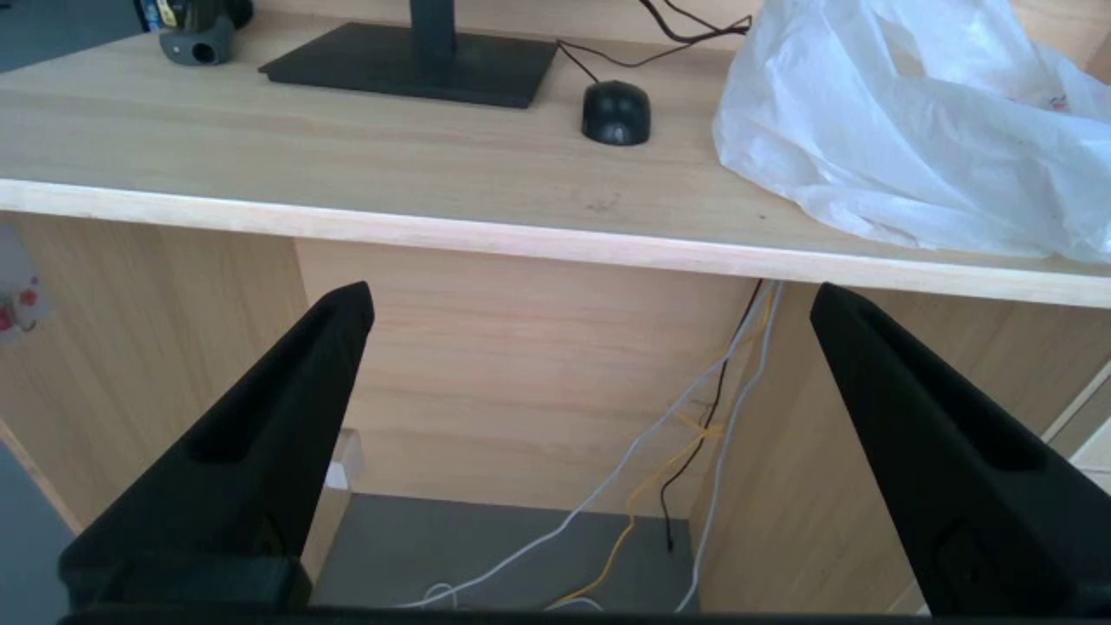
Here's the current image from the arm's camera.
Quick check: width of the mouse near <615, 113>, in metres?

0.048 metres

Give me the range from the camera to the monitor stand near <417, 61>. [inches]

19.1 inches

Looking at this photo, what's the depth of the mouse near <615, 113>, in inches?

15.5 inches

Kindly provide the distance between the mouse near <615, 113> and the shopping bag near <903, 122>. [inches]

7.0 inches

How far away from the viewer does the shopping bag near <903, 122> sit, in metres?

0.285 metres

